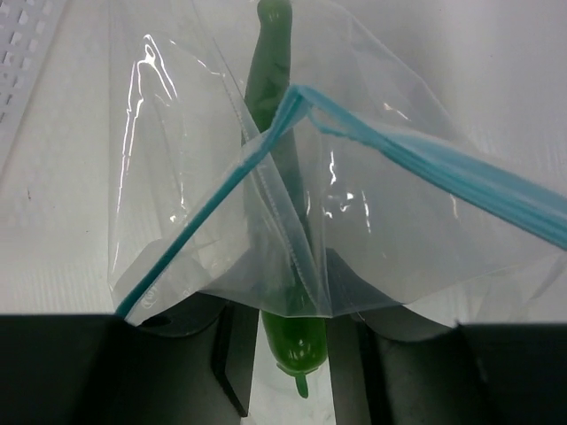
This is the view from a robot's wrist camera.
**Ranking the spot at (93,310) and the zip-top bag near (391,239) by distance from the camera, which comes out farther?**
Probably the spot at (93,310).

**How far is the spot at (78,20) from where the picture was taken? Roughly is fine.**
Depth: 0.20 m.

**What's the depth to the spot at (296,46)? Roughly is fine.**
It's 0.18 m away.

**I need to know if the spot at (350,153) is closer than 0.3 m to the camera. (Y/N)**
Y.

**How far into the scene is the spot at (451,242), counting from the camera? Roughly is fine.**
0.18 m or so.

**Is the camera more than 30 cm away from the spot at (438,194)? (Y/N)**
N.

